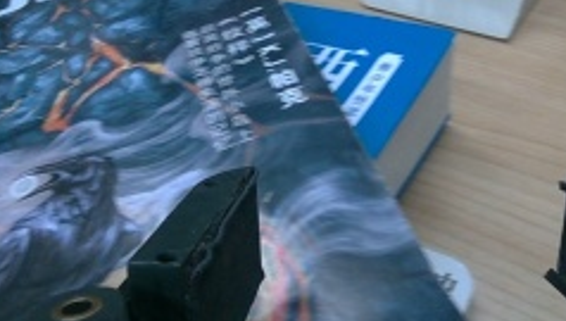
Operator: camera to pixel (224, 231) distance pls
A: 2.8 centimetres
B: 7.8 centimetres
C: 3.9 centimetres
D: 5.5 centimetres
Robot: B
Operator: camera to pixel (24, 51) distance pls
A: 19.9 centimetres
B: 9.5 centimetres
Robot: A
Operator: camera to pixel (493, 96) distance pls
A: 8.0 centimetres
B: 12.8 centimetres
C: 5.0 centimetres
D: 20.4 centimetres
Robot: D
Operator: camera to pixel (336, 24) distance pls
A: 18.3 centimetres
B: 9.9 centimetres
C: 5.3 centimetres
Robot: A
